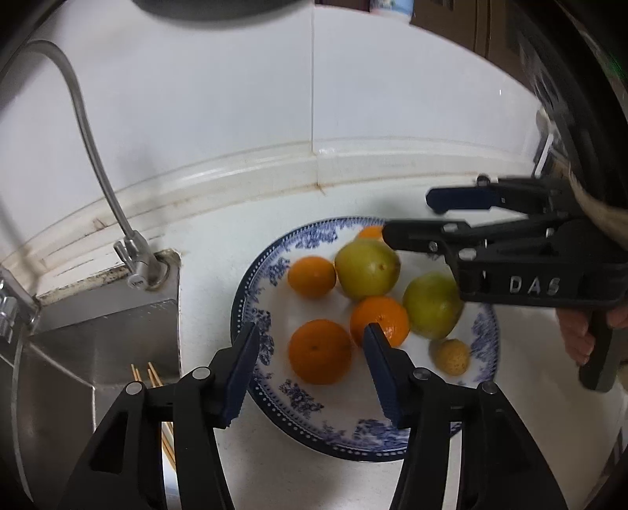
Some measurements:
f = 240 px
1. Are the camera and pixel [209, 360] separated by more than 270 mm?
no
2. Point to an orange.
[320, 351]
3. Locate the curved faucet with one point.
[134, 259]
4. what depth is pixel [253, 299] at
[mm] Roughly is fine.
181
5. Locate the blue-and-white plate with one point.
[243, 298]
